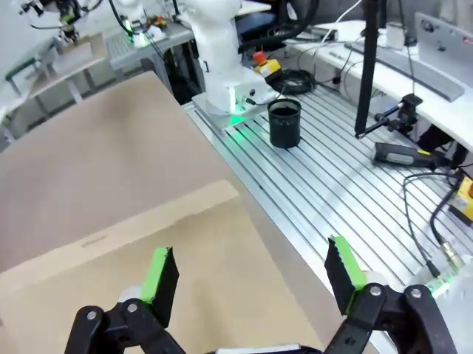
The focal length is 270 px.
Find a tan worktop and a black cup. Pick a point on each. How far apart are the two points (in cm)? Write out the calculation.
Tan worktop: at (95, 163), depth ≈ 50.4 cm
Black cup: at (284, 122), depth ≈ 61.4 cm
Difference across the image ≈ 41.8 cm
Depth difference = 61.4 − 50.4 = 11.0 cm
Distance = √(difference across the image² + depth difference²) = √(41.8² + 11.0²) = 43.2 cm
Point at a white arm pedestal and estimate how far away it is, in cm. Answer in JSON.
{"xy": [219, 59], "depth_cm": 66.2}
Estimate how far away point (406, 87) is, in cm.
62.0
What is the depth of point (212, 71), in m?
0.693
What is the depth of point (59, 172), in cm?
50.2
